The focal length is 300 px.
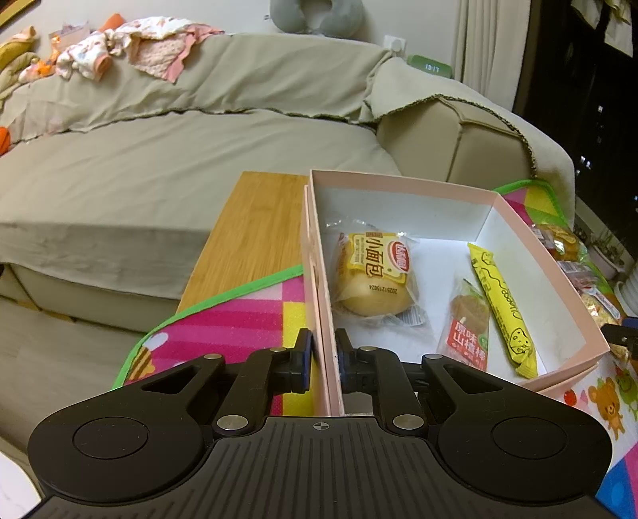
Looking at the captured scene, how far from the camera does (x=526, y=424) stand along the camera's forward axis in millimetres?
50

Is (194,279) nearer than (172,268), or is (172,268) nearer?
(194,279)

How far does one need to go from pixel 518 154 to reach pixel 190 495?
0.491 meters

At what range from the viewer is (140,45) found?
648 millimetres

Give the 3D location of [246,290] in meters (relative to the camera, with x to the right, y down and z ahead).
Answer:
(-0.055, 0.020, 0.217)

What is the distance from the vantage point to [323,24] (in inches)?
30.13

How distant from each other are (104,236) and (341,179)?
1.467 ft

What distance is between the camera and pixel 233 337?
18.1cm

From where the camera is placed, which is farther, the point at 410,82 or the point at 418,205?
the point at 410,82

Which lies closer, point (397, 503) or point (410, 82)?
point (397, 503)

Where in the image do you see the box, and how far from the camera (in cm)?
[402,187], 24.2 cm

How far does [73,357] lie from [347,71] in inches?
44.90

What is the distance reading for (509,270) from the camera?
234 mm

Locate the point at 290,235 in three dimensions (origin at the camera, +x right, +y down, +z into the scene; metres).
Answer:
(-0.028, -0.027, 0.286)

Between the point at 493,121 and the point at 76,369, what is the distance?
3.375 ft

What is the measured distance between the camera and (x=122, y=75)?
2.306ft

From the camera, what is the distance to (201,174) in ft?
1.627

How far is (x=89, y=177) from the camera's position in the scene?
0.479 m
